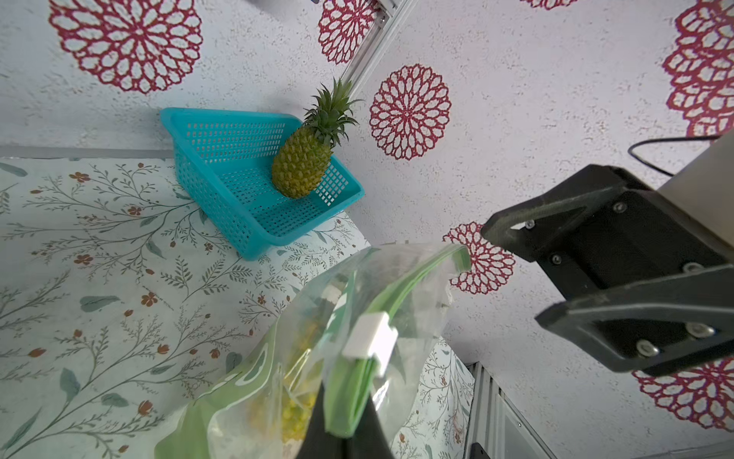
Does the green zip strip lie closer than 60 millimeters to the tips of the claw? yep
